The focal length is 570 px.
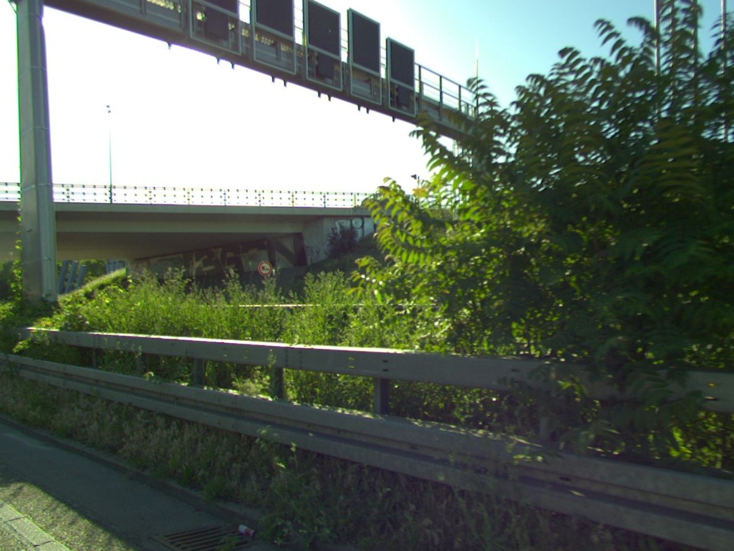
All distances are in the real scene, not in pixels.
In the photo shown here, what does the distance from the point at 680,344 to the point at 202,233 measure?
40764mm

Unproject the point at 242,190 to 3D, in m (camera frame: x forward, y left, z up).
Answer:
(38.00, 8.15, 5.39)

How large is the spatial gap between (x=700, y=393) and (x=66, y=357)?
749 centimetres

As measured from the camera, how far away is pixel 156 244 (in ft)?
158

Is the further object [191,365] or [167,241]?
[167,241]

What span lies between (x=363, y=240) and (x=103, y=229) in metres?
16.9

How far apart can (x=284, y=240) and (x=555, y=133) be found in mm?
41436

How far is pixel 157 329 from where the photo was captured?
7.35 metres

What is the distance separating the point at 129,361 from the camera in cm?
715

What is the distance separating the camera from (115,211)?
117ft

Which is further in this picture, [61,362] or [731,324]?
[61,362]

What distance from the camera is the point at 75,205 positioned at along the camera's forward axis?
34740 millimetres

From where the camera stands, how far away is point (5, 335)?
9759 mm

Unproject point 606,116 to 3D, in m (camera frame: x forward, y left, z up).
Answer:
(2.67, -1.14, 0.73)

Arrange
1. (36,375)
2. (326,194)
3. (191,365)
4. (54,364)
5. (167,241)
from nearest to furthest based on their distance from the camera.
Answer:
(191,365)
(54,364)
(36,375)
(326,194)
(167,241)

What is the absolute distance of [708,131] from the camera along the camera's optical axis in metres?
2.57

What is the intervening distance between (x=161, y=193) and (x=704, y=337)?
3734 centimetres

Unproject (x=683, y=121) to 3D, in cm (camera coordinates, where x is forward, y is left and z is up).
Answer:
(265, -150, 71)

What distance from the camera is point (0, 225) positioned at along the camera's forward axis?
3581 centimetres

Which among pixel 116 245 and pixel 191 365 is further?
pixel 116 245

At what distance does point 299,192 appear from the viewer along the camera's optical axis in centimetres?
3958

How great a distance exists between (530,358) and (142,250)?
5420 centimetres

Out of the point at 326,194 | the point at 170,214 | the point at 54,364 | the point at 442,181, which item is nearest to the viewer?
the point at 442,181
